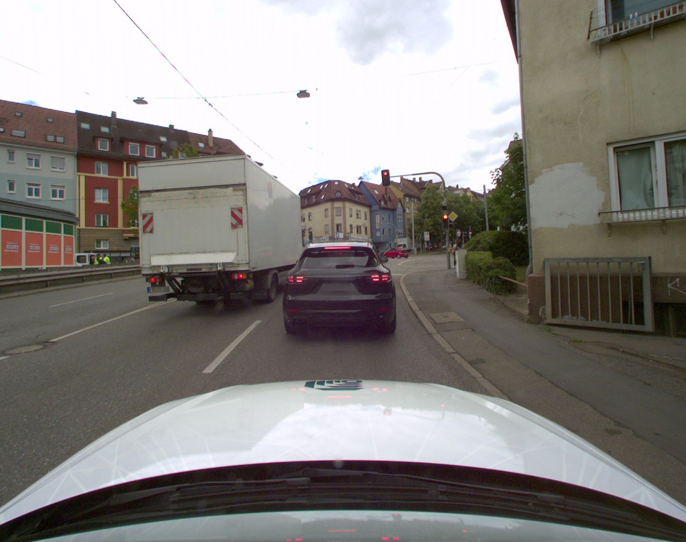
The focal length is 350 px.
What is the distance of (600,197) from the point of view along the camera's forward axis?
5941mm

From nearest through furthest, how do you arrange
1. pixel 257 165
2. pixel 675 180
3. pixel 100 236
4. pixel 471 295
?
1. pixel 675 180
2. pixel 257 165
3. pixel 471 295
4. pixel 100 236

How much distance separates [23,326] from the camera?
23.9 ft

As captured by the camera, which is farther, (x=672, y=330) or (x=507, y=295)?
(x=507, y=295)

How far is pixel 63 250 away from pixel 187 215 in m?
14.9

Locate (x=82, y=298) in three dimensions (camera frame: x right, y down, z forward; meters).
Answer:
(-8.66, 0.89, 11.37)

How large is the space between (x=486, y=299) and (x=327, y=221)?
62445mm

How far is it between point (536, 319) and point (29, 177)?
169 feet

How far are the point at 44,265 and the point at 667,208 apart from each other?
21.9 m

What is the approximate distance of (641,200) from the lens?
5793 mm

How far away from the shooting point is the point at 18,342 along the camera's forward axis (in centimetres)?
590

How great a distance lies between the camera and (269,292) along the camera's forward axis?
31.1 ft

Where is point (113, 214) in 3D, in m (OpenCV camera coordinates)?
(-29.49, -7.17, 43.43)

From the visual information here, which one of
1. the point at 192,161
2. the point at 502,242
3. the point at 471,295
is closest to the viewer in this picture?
the point at 192,161

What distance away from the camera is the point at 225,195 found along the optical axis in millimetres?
7272

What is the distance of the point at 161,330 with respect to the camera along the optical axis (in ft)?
21.6

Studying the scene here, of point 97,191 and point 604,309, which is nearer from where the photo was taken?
point 604,309

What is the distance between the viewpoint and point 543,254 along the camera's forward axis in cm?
640

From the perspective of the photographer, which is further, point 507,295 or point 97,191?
point 97,191

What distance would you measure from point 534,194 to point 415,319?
321 cm

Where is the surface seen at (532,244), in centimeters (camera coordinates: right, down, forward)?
(339, -49, 648)

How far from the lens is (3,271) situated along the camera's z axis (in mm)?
12021

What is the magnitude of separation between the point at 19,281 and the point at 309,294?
13.3m
